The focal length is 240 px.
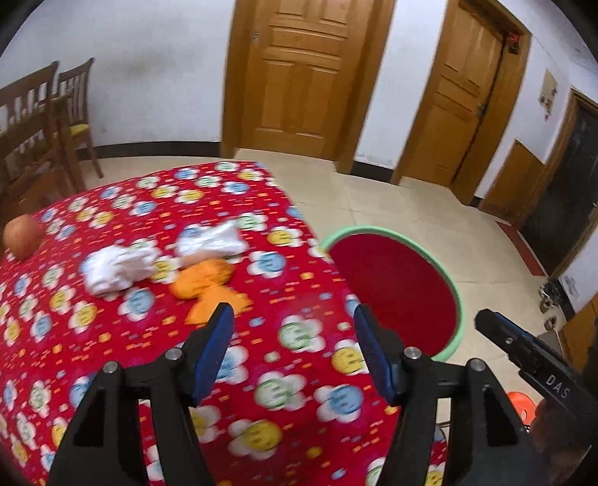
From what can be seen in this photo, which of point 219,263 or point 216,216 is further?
point 216,216

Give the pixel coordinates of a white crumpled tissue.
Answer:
(116, 269)

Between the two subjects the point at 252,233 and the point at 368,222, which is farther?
the point at 368,222

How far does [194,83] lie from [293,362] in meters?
1.699

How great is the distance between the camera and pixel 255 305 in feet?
0.702

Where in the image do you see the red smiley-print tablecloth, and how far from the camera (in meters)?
[153, 337], 0.168 meters

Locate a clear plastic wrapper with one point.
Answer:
(213,240)

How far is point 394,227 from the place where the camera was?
4.416ft

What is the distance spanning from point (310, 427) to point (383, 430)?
63 millimetres

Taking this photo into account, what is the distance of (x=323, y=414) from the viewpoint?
0.148 metres

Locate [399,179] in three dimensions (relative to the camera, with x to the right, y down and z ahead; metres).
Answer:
(0.821, -0.524, 1.752)

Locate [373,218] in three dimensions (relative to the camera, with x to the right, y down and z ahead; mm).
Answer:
(447, -148, 1368)

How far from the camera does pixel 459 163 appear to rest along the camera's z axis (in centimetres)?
187.2

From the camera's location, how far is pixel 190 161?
151.4 centimetres

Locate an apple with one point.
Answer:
(23,236)

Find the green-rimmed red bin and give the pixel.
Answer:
(454, 297)

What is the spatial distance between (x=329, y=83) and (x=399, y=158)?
0.775 metres

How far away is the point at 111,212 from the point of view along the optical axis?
267 millimetres

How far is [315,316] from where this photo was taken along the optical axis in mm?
216

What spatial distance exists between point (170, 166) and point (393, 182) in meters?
1.714

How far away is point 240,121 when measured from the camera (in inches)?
62.83

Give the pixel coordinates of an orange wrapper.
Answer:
(203, 285)

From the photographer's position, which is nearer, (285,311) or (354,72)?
(285,311)
